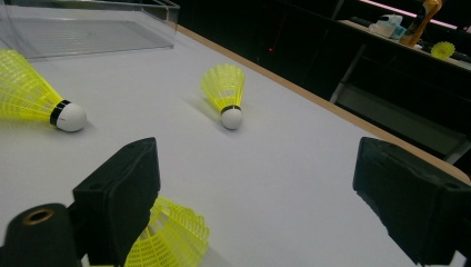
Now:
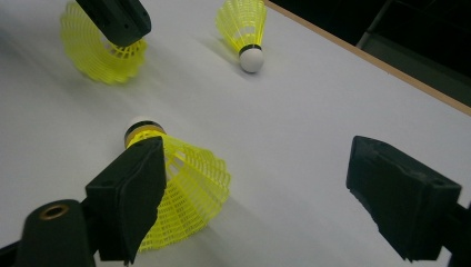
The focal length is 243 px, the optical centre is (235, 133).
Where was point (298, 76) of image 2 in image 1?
[274, 130]
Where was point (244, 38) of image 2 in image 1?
[225, 100]
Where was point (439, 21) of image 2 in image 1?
[401, 74]
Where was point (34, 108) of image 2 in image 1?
[33, 168]
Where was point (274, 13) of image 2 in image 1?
[254, 73]
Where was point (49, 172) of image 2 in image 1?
hidden
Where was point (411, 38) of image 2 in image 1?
[380, 88]
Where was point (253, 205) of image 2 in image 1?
[232, 256]
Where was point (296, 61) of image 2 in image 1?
[272, 117]
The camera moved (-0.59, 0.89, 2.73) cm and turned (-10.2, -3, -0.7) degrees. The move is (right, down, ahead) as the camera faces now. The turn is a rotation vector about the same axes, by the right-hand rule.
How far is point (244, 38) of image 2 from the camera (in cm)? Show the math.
Match in image 1: (225, 100)
Lens distortion: small
With the camera's turn undone = (225, 100) rotated by (10.2, 3, 0.7) degrees = (238, 54)
Parallax in y = 54 - 38 = 16 px
Pixels from centre = 54 - 133 = -79 px
Depth = (focal length * move down - pixels from centre * move ahead) / parallax = (243 * 0.89 - (-79) * 2.73) / 16 = (216.27 - (-215.67)) / 16 = 431.94 / 16 = 27.0 cm
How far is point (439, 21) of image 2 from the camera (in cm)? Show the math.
Match in image 1: (401, 74)
Lens distortion: small
With the camera's turn undone = (401, 74) rotated by (10.2, 3, 0.7) degrees = (433, 24)
Parallax in x = 433 - 439 = -6 px, too small to triangulate
Depth by eye ≈ 135.6 cm
